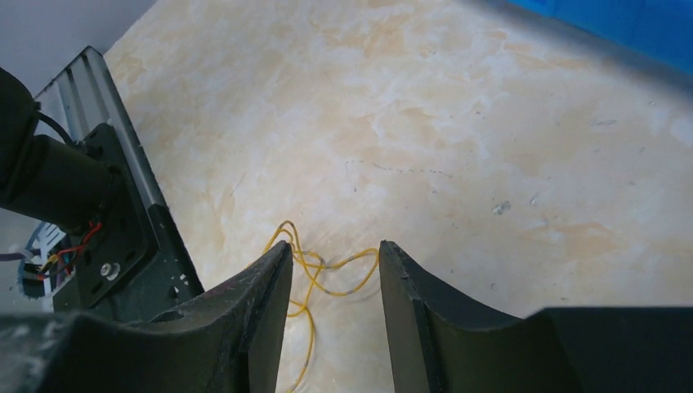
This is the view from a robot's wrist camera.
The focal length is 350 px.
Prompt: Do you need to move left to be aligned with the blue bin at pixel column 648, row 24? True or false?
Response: false

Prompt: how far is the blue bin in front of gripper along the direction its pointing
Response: 2.6 inches

